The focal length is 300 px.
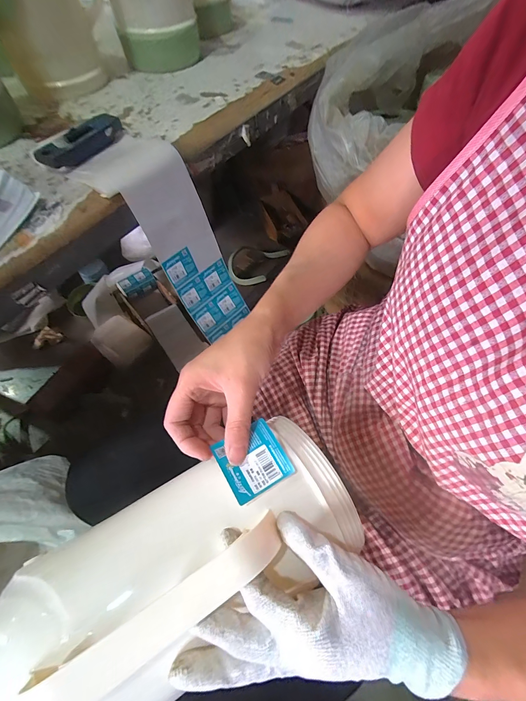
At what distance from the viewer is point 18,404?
38.56 inches

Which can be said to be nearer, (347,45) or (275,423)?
(275,423)

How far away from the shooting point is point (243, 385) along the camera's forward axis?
0.25m

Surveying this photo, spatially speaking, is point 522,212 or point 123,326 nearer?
point 522,212

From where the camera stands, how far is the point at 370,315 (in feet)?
1.37

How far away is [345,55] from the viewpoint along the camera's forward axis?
64.7 cm

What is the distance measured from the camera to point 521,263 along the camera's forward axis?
17.6cm

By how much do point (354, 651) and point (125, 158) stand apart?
58.7cm

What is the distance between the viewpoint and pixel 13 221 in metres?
0.37

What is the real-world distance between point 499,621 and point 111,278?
4.144ft

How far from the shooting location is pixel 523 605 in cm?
23.9

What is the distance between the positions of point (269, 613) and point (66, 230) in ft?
1.42

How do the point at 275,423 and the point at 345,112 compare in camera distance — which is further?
the point at 345,112

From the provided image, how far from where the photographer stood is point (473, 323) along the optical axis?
200 millimetres

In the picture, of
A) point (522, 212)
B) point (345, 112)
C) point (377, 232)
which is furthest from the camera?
point (345, 112)

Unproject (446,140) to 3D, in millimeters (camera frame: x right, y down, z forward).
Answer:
(142, -162, 233)

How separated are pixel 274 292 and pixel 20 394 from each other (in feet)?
3.61

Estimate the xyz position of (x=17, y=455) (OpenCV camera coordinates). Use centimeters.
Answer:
(-70.7, 30.4, 86.5)

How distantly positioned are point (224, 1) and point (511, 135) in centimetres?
82.6

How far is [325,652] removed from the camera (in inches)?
7.30

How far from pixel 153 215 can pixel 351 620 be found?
1.643 ft

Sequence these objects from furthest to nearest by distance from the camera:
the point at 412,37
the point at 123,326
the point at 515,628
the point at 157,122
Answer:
1. the point at 123,326
2. the point at 412,37
3. the point at 157,122
4. the point at 515,628

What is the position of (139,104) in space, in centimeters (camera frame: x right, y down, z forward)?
(-21.9, -43.5, 53.7)
